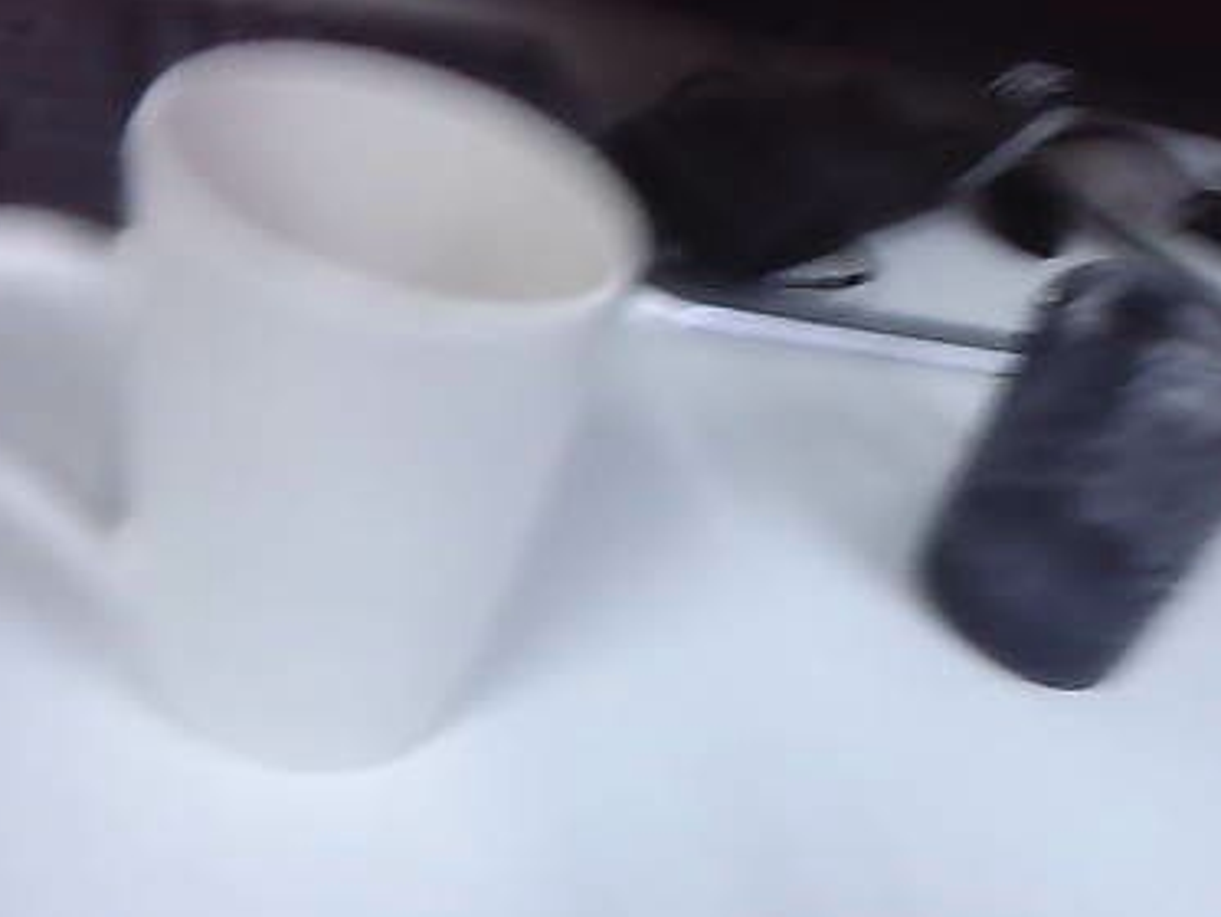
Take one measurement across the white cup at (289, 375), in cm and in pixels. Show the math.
Actual size ≈ 13.0 cm
Edges: (77, 586), (545, 123)
Size in pixels = √((545 − 77)² + (586 − 123)²) = 658 px
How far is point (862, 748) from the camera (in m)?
0.381
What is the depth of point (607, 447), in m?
0.433
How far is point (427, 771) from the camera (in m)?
0.325
